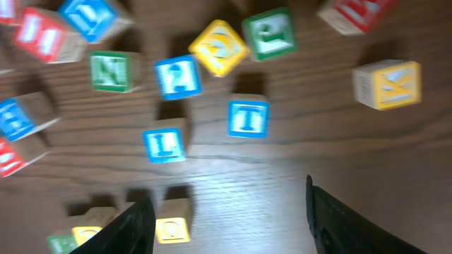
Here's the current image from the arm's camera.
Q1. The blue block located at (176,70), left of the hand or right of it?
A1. left

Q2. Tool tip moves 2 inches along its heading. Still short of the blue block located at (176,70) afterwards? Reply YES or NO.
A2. YES

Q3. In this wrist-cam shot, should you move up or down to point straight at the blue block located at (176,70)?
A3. up

